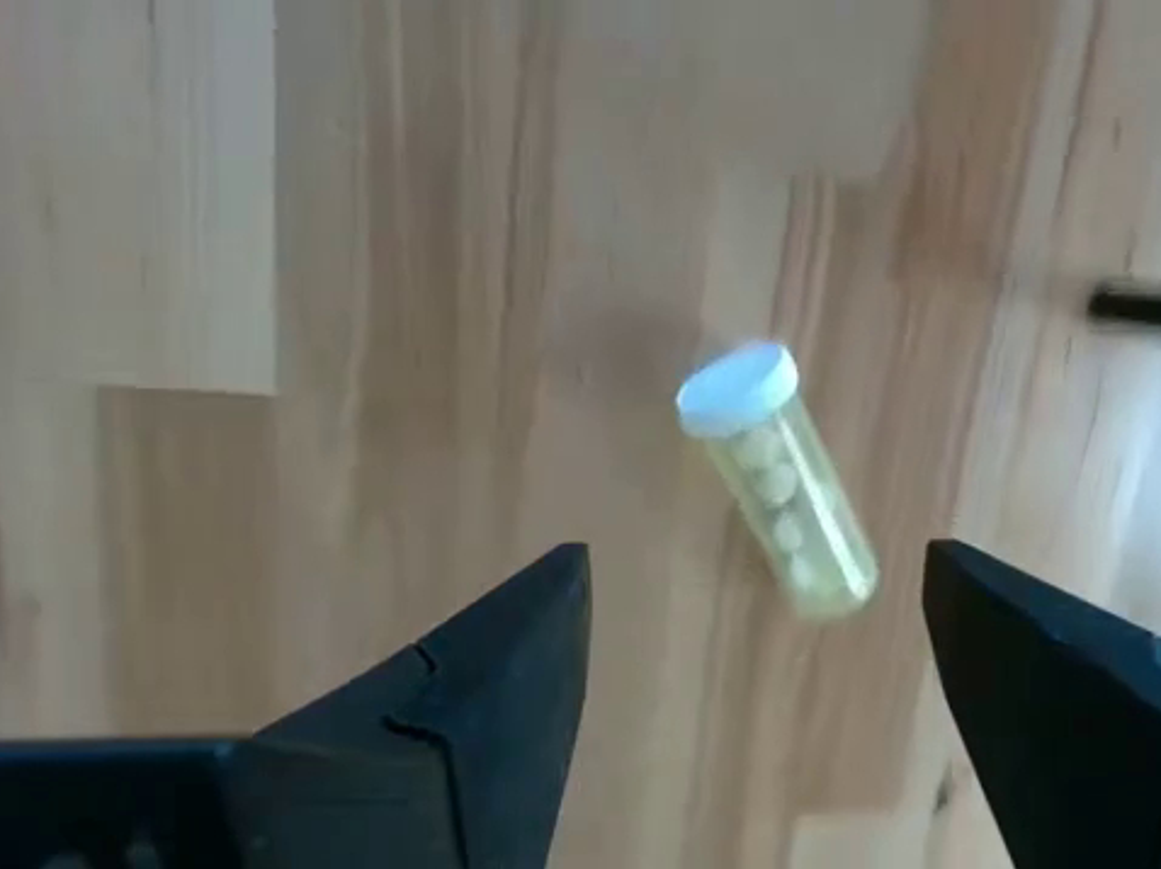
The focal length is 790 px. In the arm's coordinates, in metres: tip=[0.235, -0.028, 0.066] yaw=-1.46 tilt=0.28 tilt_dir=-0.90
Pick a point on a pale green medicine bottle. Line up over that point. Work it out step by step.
Pale green medicine bottle: at (737, 401)
Going straight down, the gripper lands at: (659, 444)
Error right in the picture ≈ 0.015 m
Error up in the picture ≈ 0.012 m
Picture right, in the arm's axes = (cos(yaw), sin(yaw)) = (cos(-1.46), sin(-1.46)) = (0.111, -0.994)
Picture up, in the arm's axes = (-sin(yaw), cos(yaw)) = (0.994, 0.111)
Move = error right × picture right + error up × picture up = 0.015 × (0.111, -0.994) + 0.012 × (0.994, 0.111) = (0.014, -0.014) m
Target = tip + move = (0.235, -0.028) + (0.014, -0.014) = (0.249, -0.042) m
Length of the move = √(0.014² + (-0.014)²) = 0.01980 m
Already lined up (within 0.02 m)? 0.01980 < 0.02, so yes
